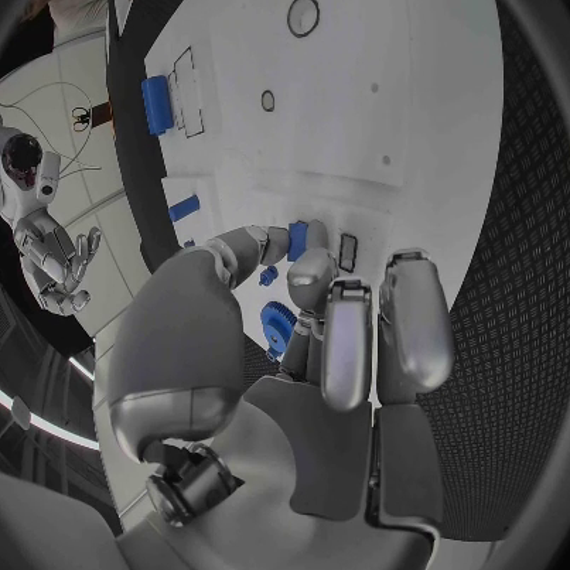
Query: Work out whether pixel (307, 108) or pixel (357, 79) is the more distant one.
Result: pixel (307, 108)
Query: Tell me the distance between the camera and pixel (195, 235). I need it in m. Just the number.
Result: 0.255
Query: I want the one farther from the camera, pixel (324, 75) or pixel (178, 178).
Result: pixel (178, 178)
Query: Identify the one closer to the camera: pixel (446, 243) or pixel (241, 130).
Result: pixel (446, 243)
Query: Work out how far pixel (178, 178) is from pixel (446, 243). I need it in m. Just the number.
Result: 0.283
Query: How distant is pixel (241, 130) from pixel (195, 235)? I need it in m. Just the number.
Result: 0.159
